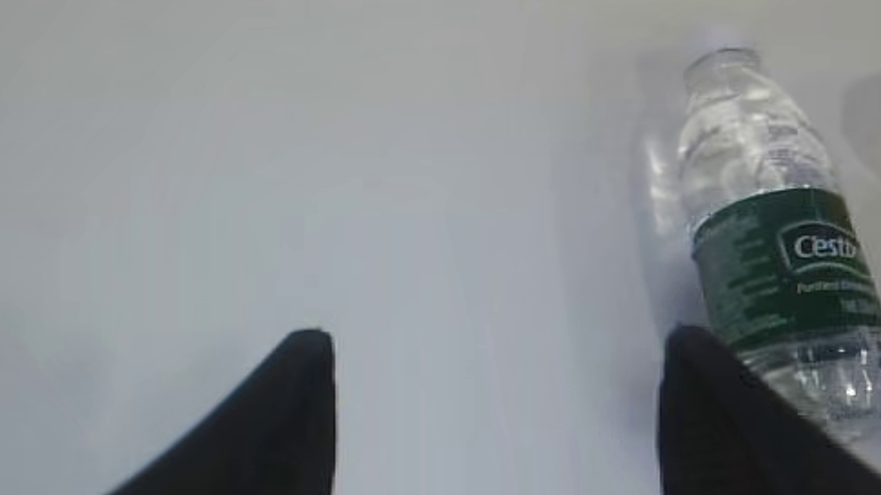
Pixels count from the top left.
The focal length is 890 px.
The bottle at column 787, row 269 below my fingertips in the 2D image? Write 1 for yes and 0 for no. 0.
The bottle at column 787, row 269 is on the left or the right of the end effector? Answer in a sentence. The answer is right.
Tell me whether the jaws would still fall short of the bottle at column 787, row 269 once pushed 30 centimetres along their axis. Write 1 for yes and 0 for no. 0
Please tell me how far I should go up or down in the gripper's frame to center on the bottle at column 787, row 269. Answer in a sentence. It's 7.9 centimetres down.
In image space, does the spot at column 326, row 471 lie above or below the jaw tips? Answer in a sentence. The spot at column 326, row 471 appears below the jaw tips in the picture.
